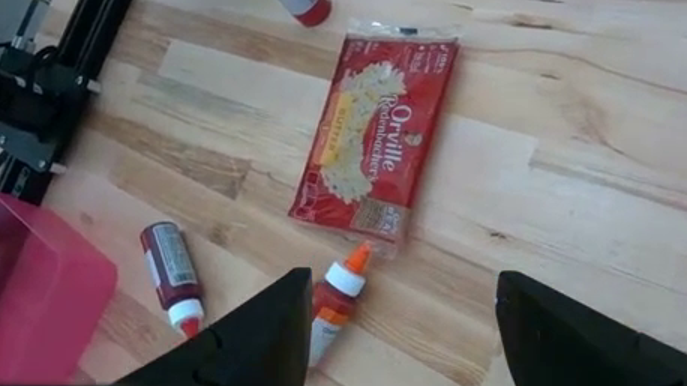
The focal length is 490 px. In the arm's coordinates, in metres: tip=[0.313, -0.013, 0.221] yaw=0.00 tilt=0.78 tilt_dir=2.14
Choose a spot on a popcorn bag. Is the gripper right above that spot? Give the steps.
Popcorn bag: at (380, 125)
Where the gripper would land: (552, 323)
Offset right in the image ≈ -0.109 m
Offset up in the image ≈ 0.151 m
Image right, in the arm's axes = (cos(yaw), sin(yaw)) = (cos(0.00), sin(0.00)) = (1.000, 0.000)
Image up, in the arm's axes = (-sin(yaw), cos(yaw)) = (0.000, 1.000)
Move = offset right · image right + offset up · image up = -0.109 · (1.000, 0.000) + 0.151 · (0.000, 1.000) = (-0.109, 0.151) m
Target = tip + move = (0.313, -0.013) + (-0.109, 0.151) = (0.204, 0.138) m
Distance to move = √((-0.109)² + 0.151²) = 0.186 m
Lined up (within 0.02 m)? 0.186 ≥ 0.02, so no
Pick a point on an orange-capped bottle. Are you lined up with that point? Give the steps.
Orange-capped bottle: at (335, 304)
Where the gripper would land: (552, 323)
Offset right in the image ≈ -0.140 m
Offset up in the image ≈ 0.015 m
Image right, in the arm's axes = (cos(yaw), sin(yaw)) = (cos(0.00), sin(0.00)) = (1.000, 0.000)
Image up, in the arm's axes = (-sin(yaw), cos(yaw)) = (0.000, 1.000)
Move = offset right · image right + offset up · image up = -0.140 · (1.000, 0.000) + 0.015 · (0.000, 1.000) = (-0.140, 0.015) m
Target = tip + move = (0.313, -0.013) + (-0.140, 0.015) = (0.173, 0.002) m
Distance to move = √((-0.140)² + 0.015²) = 0.141 m
Lined up (within 0.02 m)? 0.141 ≥ 0.02, so no
